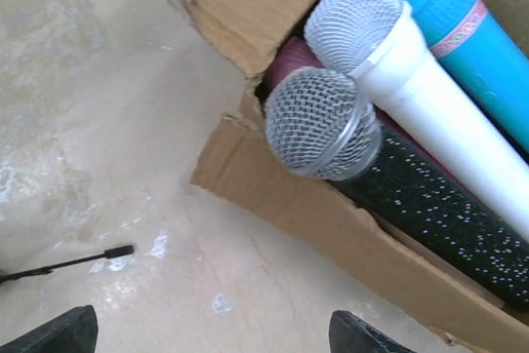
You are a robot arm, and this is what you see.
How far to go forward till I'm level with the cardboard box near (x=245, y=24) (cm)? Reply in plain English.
Approximately 15.7 cm.
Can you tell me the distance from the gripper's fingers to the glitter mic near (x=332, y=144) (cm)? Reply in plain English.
9.7 cm away.
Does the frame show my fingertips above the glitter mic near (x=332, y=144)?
No.
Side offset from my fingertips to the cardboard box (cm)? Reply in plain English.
My estimate is 1.3 cm right.
